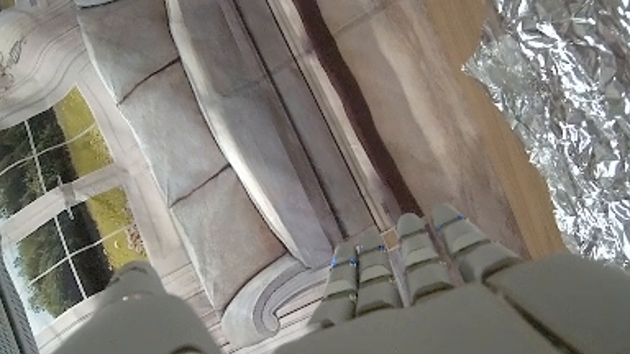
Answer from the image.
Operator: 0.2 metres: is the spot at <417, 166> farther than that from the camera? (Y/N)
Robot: Y
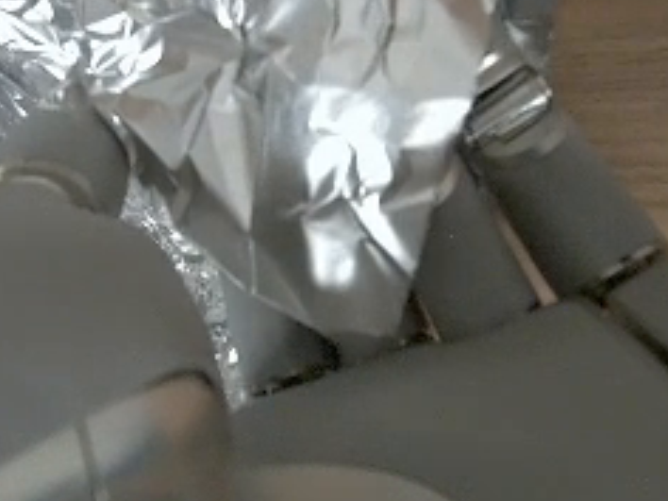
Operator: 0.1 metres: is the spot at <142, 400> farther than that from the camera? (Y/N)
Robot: N
